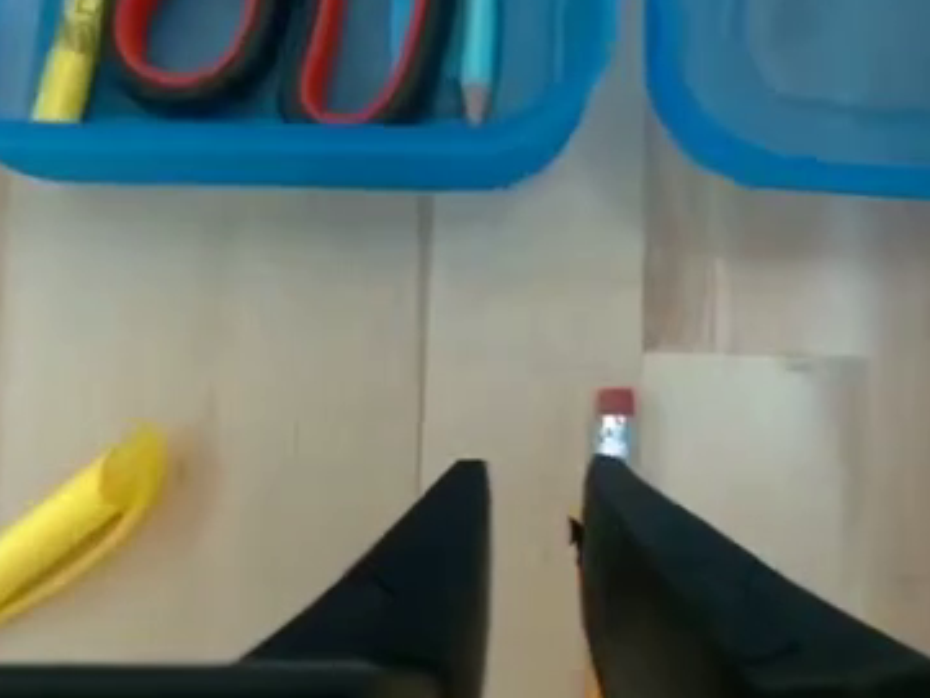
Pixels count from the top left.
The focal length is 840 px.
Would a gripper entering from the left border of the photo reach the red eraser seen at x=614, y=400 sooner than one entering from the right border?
No
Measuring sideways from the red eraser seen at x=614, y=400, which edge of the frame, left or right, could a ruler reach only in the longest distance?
Left
